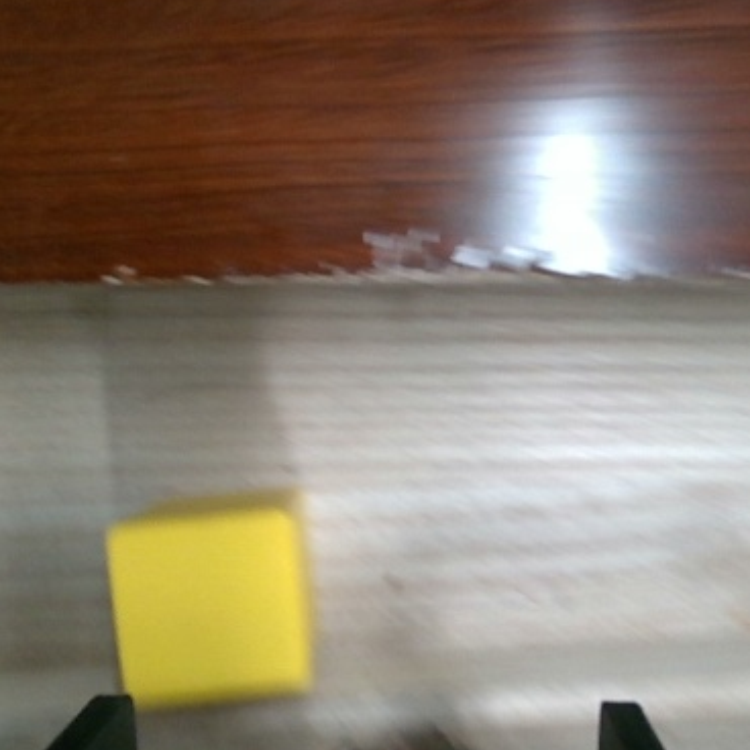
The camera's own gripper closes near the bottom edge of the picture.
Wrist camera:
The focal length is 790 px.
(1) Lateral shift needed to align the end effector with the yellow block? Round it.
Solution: 4 centimetres to the left
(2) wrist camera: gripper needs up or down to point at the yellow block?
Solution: Up
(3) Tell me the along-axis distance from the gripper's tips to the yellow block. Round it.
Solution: 4 centimetres
